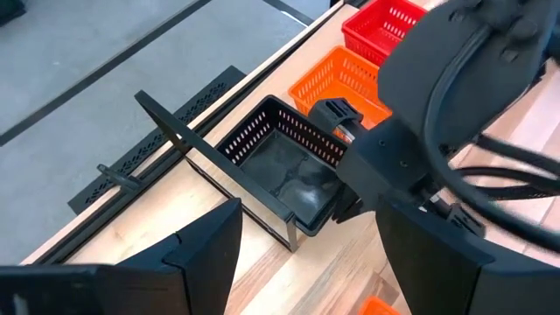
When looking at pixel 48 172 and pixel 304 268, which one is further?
pixel 48 172

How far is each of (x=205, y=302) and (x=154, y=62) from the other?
194.3cm

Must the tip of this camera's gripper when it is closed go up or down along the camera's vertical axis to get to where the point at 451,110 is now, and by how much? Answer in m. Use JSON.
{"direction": "up", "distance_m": 0.044}

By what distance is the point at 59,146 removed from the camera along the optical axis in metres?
1.530

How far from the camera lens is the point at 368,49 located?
0.404 meters

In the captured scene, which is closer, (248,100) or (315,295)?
(315,295)

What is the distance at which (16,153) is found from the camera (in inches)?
60.45

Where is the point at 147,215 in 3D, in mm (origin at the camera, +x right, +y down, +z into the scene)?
(-201, 82, 420)

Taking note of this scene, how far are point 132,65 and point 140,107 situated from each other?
13.79 inches

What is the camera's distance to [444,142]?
14.7 cm

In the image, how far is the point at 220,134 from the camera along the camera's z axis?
445 millimetres

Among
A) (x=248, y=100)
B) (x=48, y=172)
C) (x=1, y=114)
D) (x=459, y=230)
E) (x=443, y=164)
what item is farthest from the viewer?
(x=1, y=114)

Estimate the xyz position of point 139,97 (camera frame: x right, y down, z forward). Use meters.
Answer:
(-0.144, -0.063, 0.284)

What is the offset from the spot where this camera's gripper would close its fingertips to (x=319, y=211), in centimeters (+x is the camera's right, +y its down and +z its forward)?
(3.7, 4.5, 25.1)

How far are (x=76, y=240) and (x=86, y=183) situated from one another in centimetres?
123.9

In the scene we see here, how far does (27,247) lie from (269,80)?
1.532 m

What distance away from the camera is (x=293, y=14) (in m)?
1.849

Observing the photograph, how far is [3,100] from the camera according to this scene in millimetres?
1700

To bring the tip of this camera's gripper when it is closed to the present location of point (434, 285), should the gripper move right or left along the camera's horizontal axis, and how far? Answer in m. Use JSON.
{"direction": "right", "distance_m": 0.029}

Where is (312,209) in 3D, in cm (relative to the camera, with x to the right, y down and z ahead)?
(3.8, 6.3, 36.3)

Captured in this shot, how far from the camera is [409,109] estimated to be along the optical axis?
0.487 feet

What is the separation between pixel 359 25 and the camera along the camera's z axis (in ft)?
1.417

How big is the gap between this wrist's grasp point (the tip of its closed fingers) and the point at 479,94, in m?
0.098

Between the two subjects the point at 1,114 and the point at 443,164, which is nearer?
the point at 443,164

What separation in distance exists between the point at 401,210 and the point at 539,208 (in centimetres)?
44.4

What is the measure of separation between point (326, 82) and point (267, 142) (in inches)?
5.34

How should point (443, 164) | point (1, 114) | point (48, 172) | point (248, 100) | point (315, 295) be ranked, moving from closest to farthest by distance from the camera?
point (443, 164)
point (315, 295)
point (248, 100)
point (48, 172)
point (1, 114)
